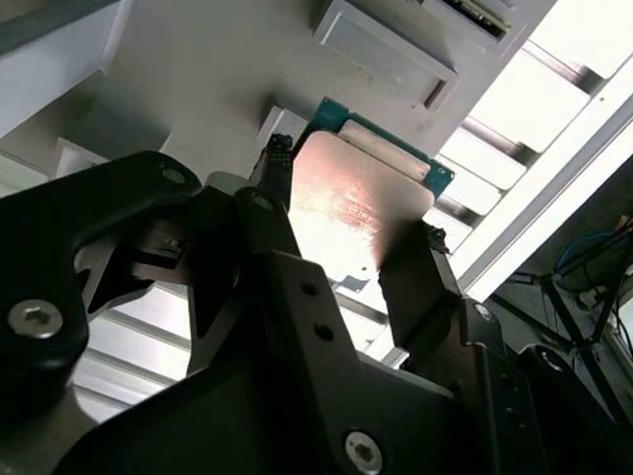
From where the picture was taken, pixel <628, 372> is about 101.1cm away.
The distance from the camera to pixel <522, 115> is 22.2cm.
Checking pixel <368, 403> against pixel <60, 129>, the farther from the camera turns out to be pixel <60, 129>.
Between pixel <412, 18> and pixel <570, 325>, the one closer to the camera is pixel <412, 18>.
